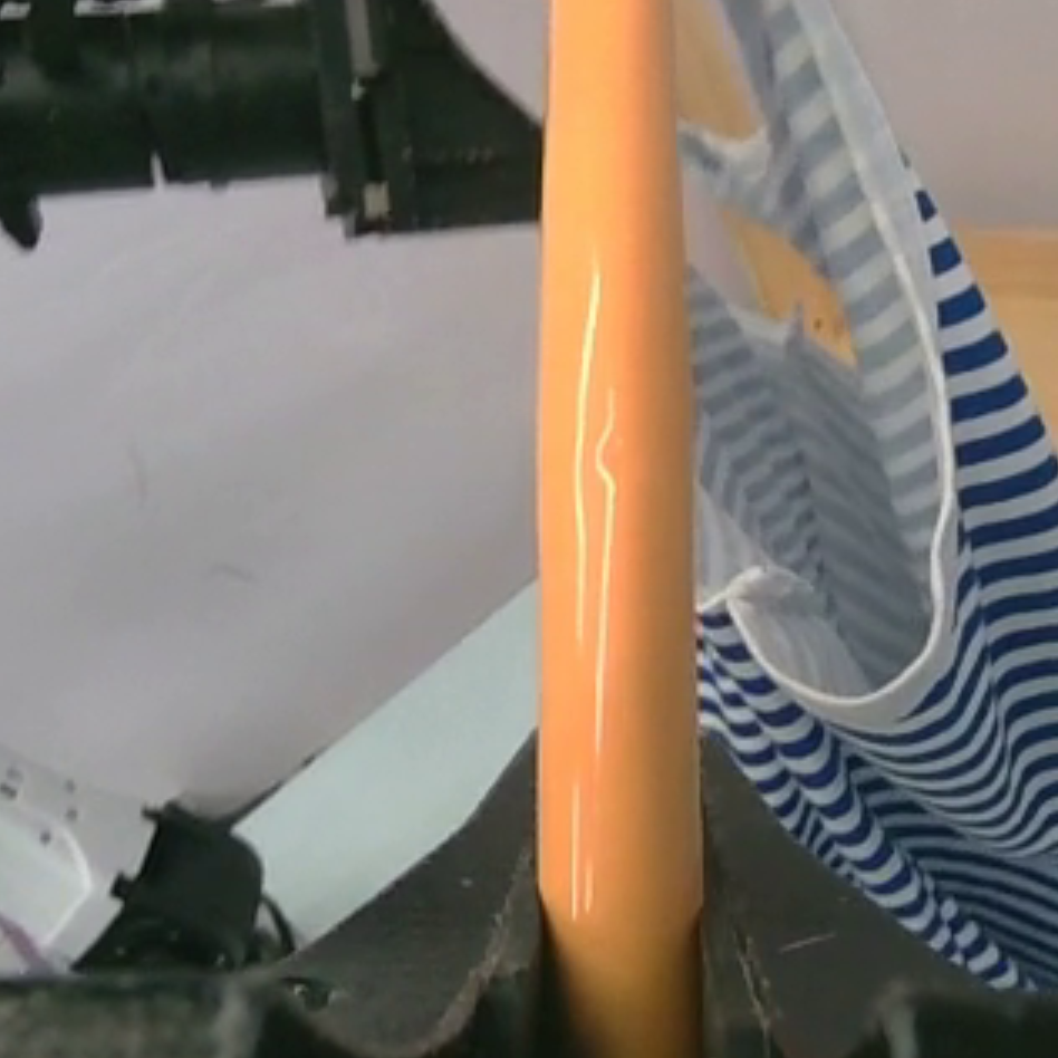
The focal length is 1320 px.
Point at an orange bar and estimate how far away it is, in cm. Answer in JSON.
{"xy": [617, 617], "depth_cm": 9.6}
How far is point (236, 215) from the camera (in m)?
0.859
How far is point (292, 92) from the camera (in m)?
0.414
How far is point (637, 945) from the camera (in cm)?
9.1
